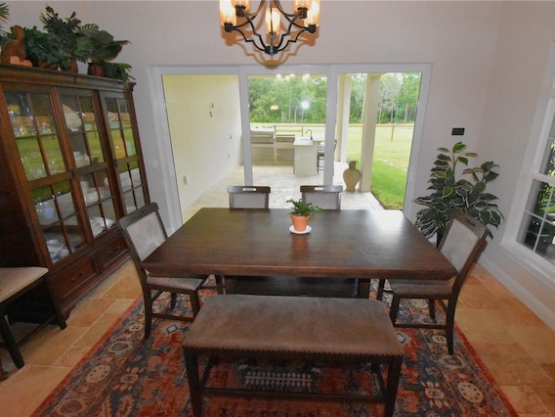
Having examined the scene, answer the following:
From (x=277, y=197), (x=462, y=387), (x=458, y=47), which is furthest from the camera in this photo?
(x=277, y=197)

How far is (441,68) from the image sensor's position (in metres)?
2.93

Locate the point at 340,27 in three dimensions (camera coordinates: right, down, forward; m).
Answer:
(0.67, -1.90, 2.89)

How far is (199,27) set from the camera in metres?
3.03

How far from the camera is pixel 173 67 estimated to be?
10.7ft

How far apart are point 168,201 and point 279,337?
289 cm

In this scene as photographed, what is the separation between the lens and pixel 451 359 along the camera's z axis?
1835 mm

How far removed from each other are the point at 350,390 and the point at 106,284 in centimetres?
246

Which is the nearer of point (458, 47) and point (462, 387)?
point (462, 387)

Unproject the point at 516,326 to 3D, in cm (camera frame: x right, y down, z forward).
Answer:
(189, 93, 211)

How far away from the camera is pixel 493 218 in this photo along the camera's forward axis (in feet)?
8.36

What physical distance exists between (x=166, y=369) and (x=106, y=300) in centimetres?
112

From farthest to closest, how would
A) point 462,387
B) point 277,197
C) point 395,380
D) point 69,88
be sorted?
point 277,197
point 69,88
point 462,387
point 395,380

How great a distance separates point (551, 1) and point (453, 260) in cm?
220

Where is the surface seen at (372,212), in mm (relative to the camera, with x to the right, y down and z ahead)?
(829, 38, 2364)

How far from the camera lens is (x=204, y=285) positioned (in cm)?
260

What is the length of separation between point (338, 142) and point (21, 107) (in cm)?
316

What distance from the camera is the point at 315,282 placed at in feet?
7.22

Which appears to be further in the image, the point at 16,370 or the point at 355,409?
the point at 16,370

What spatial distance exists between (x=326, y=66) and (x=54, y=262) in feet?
10.4

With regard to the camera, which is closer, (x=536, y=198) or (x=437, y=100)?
(x=536, y=198)

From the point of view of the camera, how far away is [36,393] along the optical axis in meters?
1.73

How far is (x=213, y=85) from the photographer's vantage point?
5.36 m
